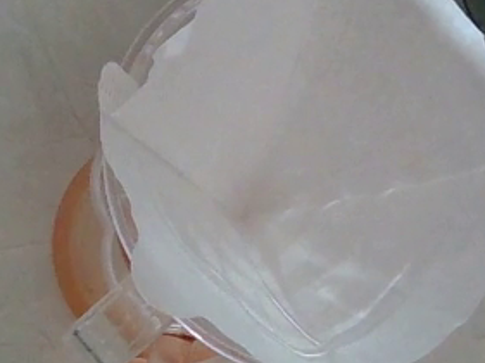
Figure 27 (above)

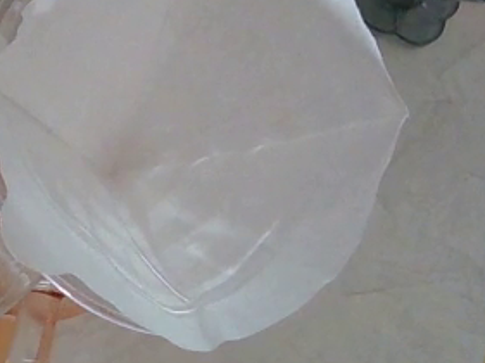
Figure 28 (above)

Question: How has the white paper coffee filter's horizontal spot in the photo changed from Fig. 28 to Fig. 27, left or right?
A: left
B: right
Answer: B

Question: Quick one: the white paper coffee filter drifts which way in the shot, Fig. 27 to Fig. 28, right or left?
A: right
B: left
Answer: B

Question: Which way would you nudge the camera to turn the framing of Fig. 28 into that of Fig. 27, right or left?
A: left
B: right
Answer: A

